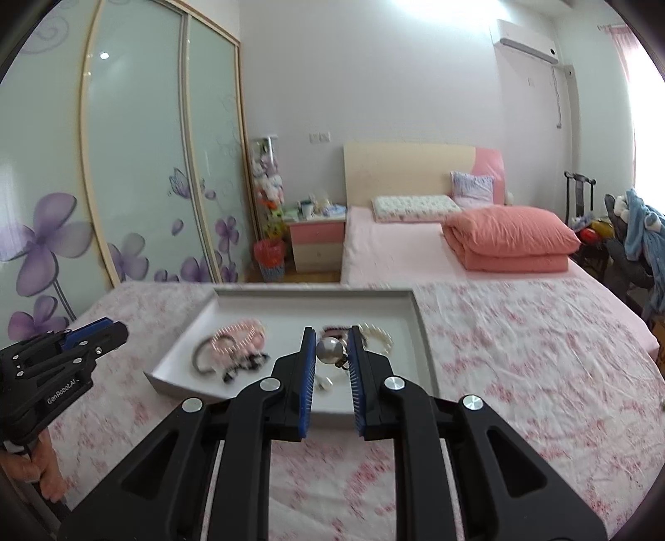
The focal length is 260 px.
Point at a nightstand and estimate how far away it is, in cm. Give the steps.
Position in the image: (317, 239)
Edge pixels: (316, 217), (319, 271)
Span in the image = √((319 - 316)² + (271 - 217)²) = 54 px
Physical span ≈ 45.1 cm
Distance = focal length × physical span / span in the image = 260 × 45.1 / 54 = 217.1 cm
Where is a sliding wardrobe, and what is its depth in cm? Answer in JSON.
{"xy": [123, 164], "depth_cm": 82.2}
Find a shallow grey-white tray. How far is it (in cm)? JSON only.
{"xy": [285, 308], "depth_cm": 39.4}
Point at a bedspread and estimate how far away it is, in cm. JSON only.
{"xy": [343, 487], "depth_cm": 15.3}
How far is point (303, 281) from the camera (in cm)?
203.1
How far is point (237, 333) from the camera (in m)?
0.327
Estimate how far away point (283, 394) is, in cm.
7.6
